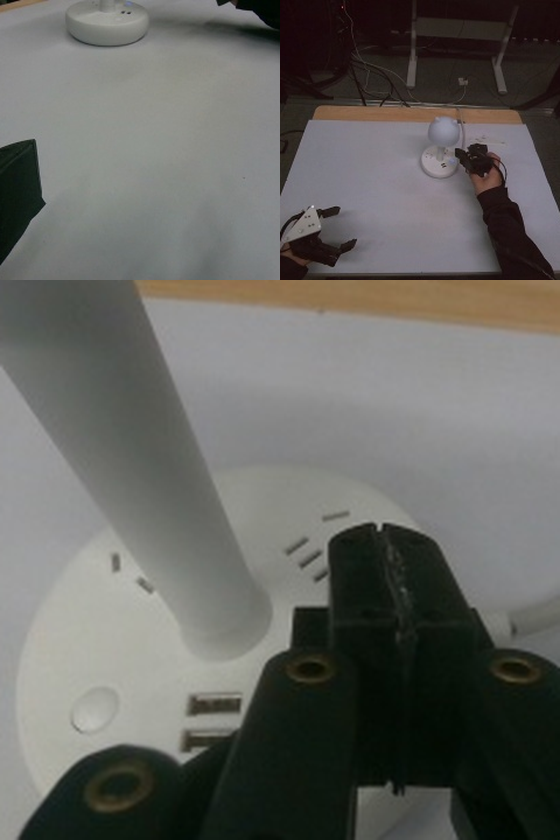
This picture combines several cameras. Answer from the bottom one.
camera range to the round button at pixel [96, 710]: 5.8 inches
the spot at [272, 800] depth (from camera): 2.1 inches
the spot at [416, 306] camera depth: 12.2 inches
camera range to the spot at [209, 328]: 11.9 inches
